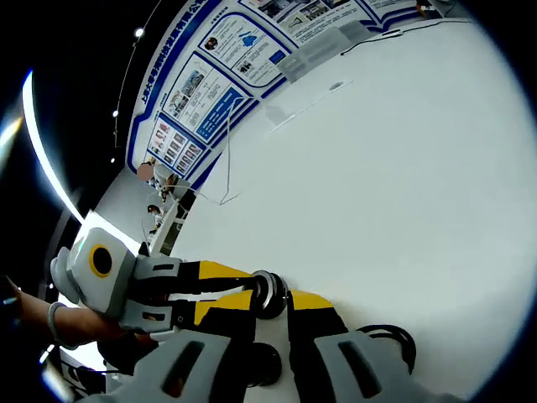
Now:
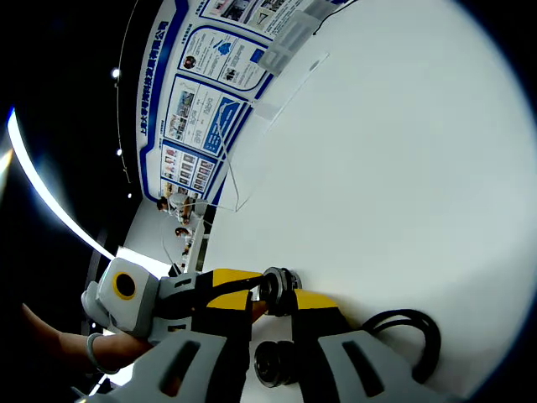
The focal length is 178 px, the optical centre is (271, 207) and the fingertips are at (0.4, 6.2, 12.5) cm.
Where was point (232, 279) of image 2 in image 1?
[221, 275]
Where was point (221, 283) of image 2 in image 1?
[210, 277]
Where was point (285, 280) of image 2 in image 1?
[276, 285]
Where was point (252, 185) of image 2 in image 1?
[245, 182]
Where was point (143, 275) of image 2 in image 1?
[121, 251]
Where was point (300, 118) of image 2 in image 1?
[311, 133]
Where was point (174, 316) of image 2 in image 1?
[151, 302]
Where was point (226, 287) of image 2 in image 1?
[213, 282]
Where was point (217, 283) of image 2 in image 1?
[205, 276]
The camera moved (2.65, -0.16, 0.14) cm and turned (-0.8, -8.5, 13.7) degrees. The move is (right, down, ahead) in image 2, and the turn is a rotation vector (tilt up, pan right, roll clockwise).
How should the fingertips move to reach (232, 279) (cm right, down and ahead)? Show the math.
In image 1: (221, 275)
Lens distortion: small
With the camera's turn undone = (221, 275) rotated by (0.8, 8.5, -13.7) degrees = (265, 277)
Shift in x = 265 - 232 = 33 px
Pixels from centre = 265 - 271 = -6 px
Depth = (focal length * move right - pixels from centre * move ahead) / shift = (178 * 2.65 - (-6) * 0.14) / 33 = (471.7 - (-0.84)) / 33 = 472.54 / 33 = 14.3 cm
Right of the camera ≈ -3.4 cm
Down from the camera ≈ 6.2 cm
From the fingertips = (right, down, depth) - fingertips = (-3.4, 6.2, 14.3) - (0.4, 6.2, 12.5) = (-3.8, 0.0, 1.8) cm
Would the fingertips close on that exact spot? no
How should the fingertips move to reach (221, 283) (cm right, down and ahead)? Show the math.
In image 1: (210, 277)
Lens distortion: small
With the camera's turn undone = (210, 277) rotated by (0.8, 8.5, -13.7) degrees = (255, 281)
Shift in x = 255 - 221 = 34 px
Pixels from centre = 255 - 271 = -16 px
Depth = (focal length * move right - pixels from centre * move ahead) / shift = (178 * 2.65 - (-16) * 0.14) / 34 = (471.7 - (-2.24)) / 34 = 473.94 / 34 = 13.9 cm
Right of the camera ≈ -4.3 cm
Down from the camera ≈ 6.5 cm
From the fingertips = (right, down, depth) - fingertips = (-4.3, 6.5, 13.9) - (0.4, 6.2, 12.5) = (-4.7, 0.3, 1.4) cm
Would the fingertips close on that exact spot? maybe
